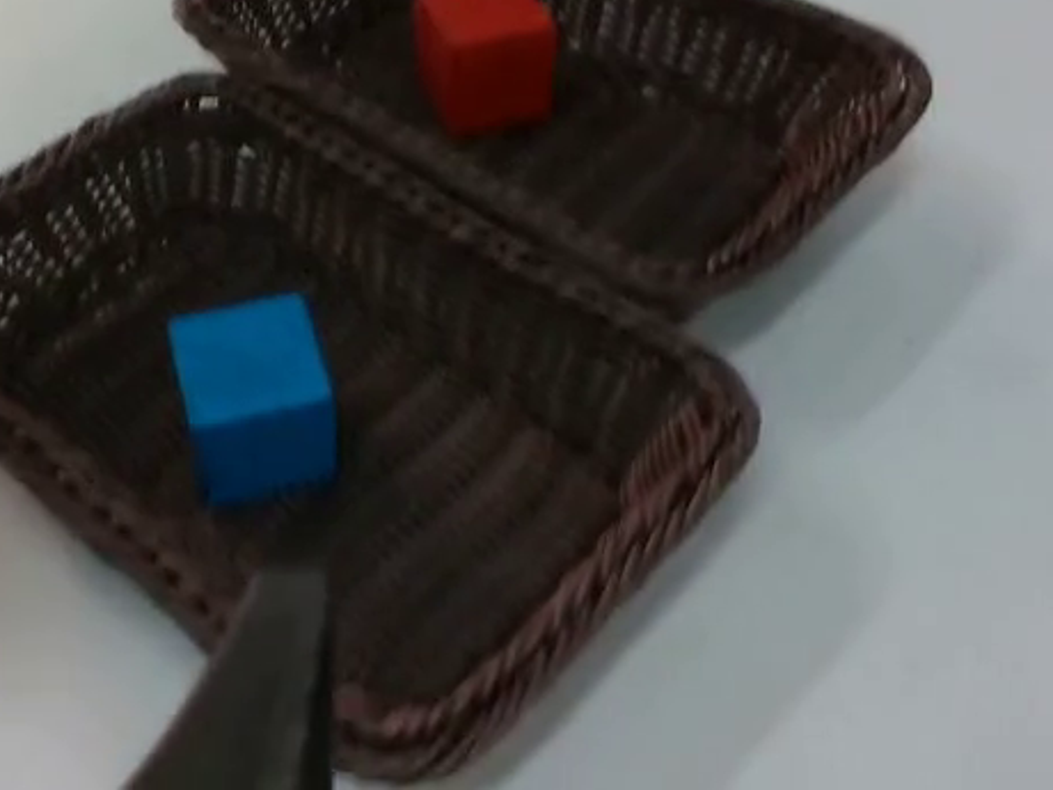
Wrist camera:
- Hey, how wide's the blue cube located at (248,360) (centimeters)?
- 4.9 cm
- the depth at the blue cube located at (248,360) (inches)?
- 18.6 in
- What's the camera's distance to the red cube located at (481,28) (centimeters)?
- 59.6 cm
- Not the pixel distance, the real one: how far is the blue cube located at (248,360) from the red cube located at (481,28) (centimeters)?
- 20.4 cm
